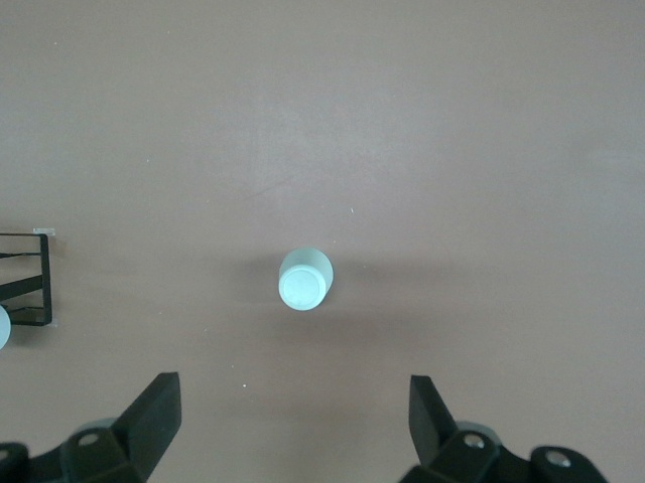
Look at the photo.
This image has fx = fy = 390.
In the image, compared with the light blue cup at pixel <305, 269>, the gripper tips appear lower.
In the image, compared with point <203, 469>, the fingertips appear higher.
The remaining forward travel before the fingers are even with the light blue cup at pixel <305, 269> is 29.6 centimetres.
